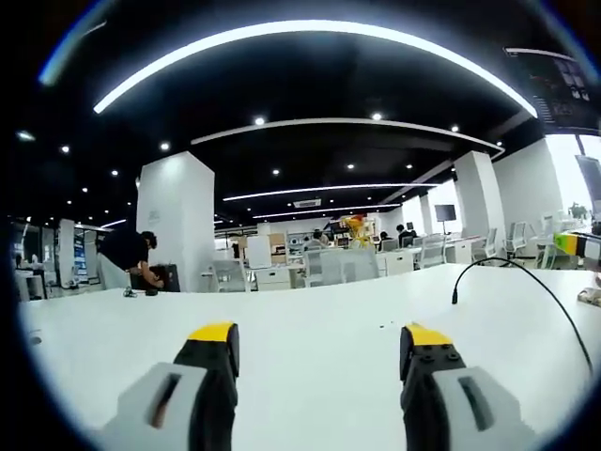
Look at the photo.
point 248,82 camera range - 175 centimeters
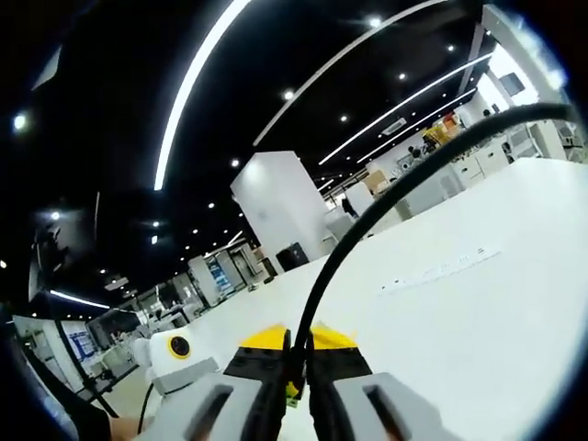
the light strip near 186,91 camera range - 112 centimeters
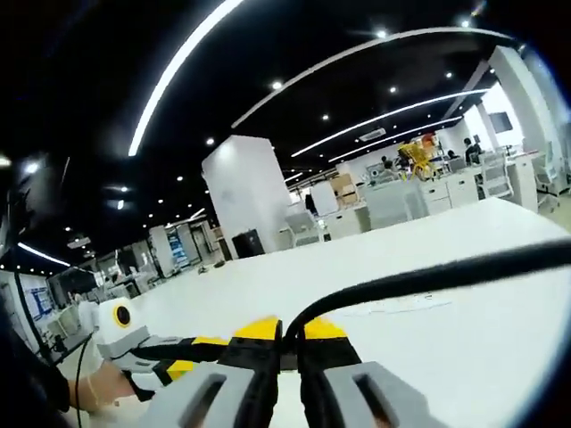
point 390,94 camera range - 297 centimeters
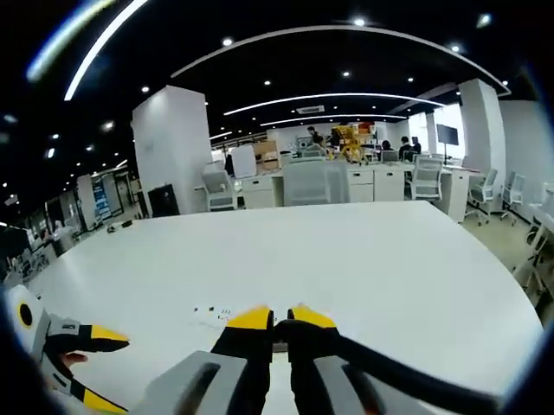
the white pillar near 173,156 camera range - 217 centimeters
